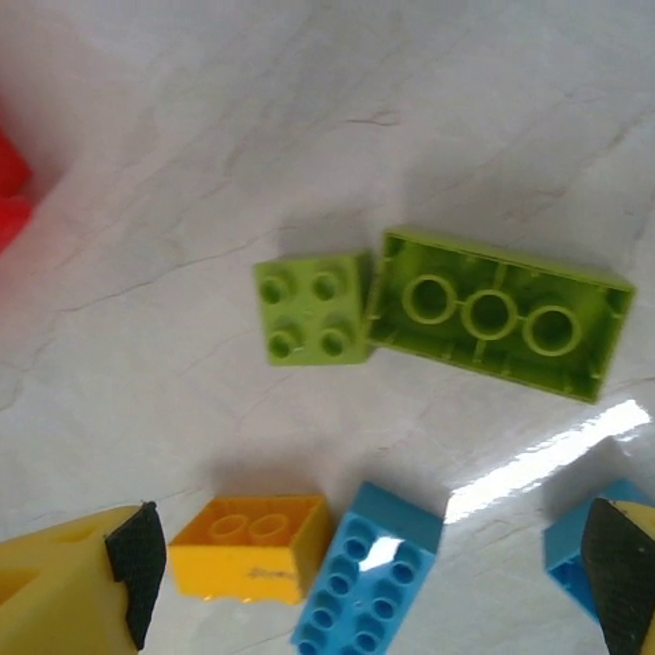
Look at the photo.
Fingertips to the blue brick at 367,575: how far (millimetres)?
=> That's about 92 millimetres.
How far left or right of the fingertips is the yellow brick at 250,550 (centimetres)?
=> Something like 3.8 centimetres left.
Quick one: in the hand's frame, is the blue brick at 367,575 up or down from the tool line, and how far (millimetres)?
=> The gripper should go 76 millimetres down.
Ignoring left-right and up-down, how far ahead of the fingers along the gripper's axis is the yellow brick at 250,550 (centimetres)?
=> Around 5.3 centimetres to go.
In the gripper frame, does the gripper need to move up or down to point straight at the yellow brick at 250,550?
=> The gripper should go down.
